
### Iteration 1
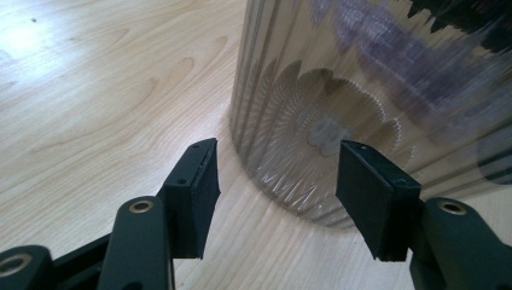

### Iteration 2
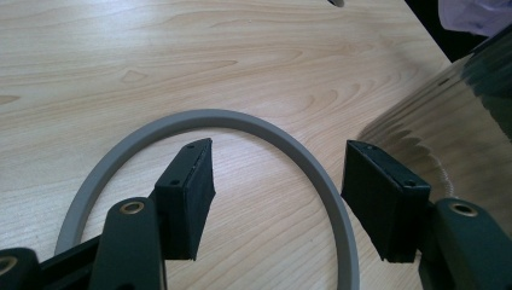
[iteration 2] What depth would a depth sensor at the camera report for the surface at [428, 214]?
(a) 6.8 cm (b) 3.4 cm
(a) 6.8 cm
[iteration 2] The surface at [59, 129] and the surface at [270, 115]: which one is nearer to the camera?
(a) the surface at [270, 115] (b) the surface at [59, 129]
(b) the surface at [59, 129]
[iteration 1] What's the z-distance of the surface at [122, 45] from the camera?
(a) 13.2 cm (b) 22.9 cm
(b) 22.9 cm
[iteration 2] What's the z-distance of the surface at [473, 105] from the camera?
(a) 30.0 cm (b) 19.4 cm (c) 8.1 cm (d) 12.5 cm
(b) 19.4 cm
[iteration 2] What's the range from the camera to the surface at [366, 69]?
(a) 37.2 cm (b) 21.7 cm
(a) 37.2 cm
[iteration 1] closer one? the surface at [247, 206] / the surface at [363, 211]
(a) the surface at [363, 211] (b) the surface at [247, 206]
(a) the surface at [363, 211]
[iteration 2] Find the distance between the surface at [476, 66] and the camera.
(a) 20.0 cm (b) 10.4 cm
(a) 20.0 cm
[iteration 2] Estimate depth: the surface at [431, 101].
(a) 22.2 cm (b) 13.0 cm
(a) 22.2 cm
